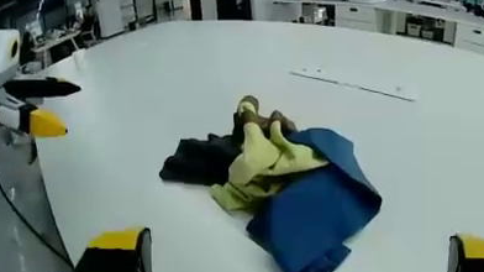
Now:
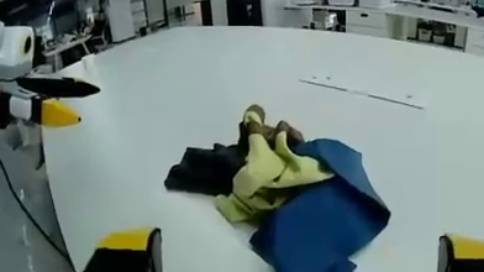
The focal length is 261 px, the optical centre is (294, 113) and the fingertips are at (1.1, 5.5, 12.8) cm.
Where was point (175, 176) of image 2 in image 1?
[170, 167]
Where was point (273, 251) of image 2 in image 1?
[270, 238]
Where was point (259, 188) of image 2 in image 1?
[255, 176]
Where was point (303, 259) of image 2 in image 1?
[299, 244]
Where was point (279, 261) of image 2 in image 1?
[276, 247]
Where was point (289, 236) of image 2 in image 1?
[285, 223]
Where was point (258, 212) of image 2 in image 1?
[254, 199]
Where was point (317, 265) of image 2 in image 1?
[314, 250]
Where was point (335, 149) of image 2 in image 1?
[328, 138]
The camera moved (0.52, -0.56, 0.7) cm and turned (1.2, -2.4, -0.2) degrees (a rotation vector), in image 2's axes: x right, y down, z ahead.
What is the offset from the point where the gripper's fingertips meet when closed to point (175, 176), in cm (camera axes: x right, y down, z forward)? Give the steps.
Same point in image 1: (170, 167)
Lens distortion: too large to triangulate
Depth by eye ≈ 31.4 cm
Right of the camera ≈ -15.8 cm
Down from the camera ≈ 8.3 cm
From the fingertips = (right, down, depth) − fingertips = (-15.8, 8.3, 31.4) − (1.1, 5.5, 12.8) = (-16.9, 2.8, 18.6) cm
Is that point where the fingertips would close? no
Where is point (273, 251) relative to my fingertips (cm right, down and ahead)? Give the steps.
Same point in image 1: (270, 238)
Lens distortion: too large to triangulate
Depth by eye ≈ 19.8 cm
Right of the camera ≈ -1.8 cm
Down from the camera ≈ 11.6 cm
From the fingertips = (right, down, depth) − fingertips = (-1.8, 11.6, 19.8) − (1.1, 5.5, 12.8) = (-2.9, 6.1, 7.0) cm
Is that point where the fingertips would close? no
